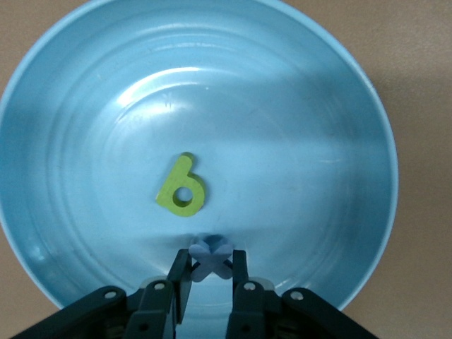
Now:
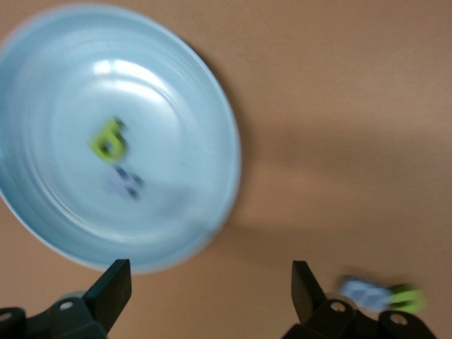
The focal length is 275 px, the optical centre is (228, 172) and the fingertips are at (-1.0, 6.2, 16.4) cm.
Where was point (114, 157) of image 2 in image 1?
[194, 205]
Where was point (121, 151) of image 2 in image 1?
[202, 195]
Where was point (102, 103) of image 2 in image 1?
[160, 137]
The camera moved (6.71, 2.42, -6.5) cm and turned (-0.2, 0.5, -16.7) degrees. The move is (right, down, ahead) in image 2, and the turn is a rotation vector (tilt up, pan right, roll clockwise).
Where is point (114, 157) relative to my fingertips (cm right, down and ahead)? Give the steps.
Match in image 1: (194, 205)
Lens distortion: small
Corrected for the turn = (194, 205) rotated by (0.2, -0.5, 16.7) degrees = (184, 193)
Parallax in x = 184 - 114 = 70 px
Pixels from centre = 184 - 228 = -44 px
Depth = (focal length * move right - pixels from centre * move ahead) / parallax = (275 * 6.71 - (-44) * (-6.5)) / 70 = (1845.25 - 286) / 70 = 1559.25 / 70 = 22.3 cm
Right of the camera = (x - centre x) * depth / focal length = (114 - 228) * 22.3 / 275 = -9.2 cm
Down from the camera = (y - centre y) * depth / focal length = (157 - 172) * 22.3 / 275 = -1.2 cm
Offset = (right, down, depth) - fingertips = (-9.2, -1.2, 22.3) - (-1.0, 6.2, 16.4) = (-8.2, -7.4, 5.9) cm
Between the fingers? no
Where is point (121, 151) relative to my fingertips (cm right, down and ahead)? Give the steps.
Match in image 1: (202, 195)
Lens distortion: small
Corrected for the turn = (202, 195) rotated by (0.2, -0.5, 16.7) degrees = (194, 185)
Parallax in x = 194 - 121 = 73 px
Pixels from centre = 194 - 228 = -34 px
Depth = (focal length * move right - pixels from centre * move ahead) / parallax = (275 * 6.71 - (-34) * (-6.5)) / 73 = (1845.25 - 221) / 73 = 1624.25 / 73 = 22.2 cm
Right of the camera = (x - centre x) * depth / focal length = (121 - 228) * 22.2 / 275 = -8.6 cm
Down from the camera = (y - centre y) * depth / focal length = (151 - 172) * 22.2 / 275 = -1.7 cm
Offset = (right, down, depth) - fingertips = (-8.6, -1.7, 22.2) - (-1.0, 6.2, 16.4) = (-7.6, -7.9, 5.8) cm
Between the fingers? no
